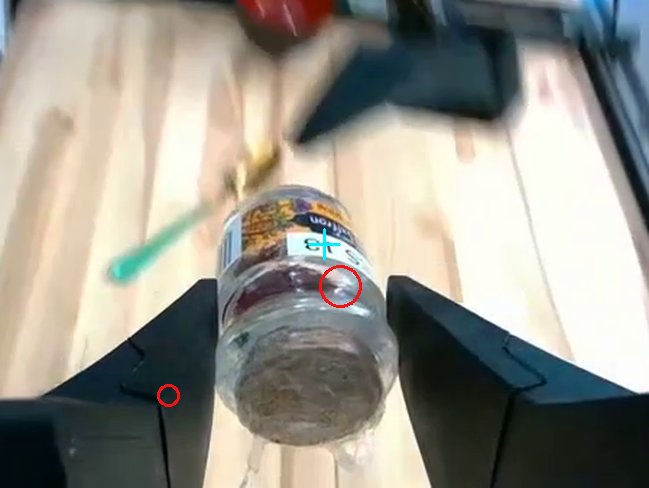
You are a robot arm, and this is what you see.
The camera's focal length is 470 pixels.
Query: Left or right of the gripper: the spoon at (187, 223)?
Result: Left.
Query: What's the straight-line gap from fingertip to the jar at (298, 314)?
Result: Approximately 19 millimeters.
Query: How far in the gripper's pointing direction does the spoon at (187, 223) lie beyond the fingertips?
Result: Approximately 329 millimeters.
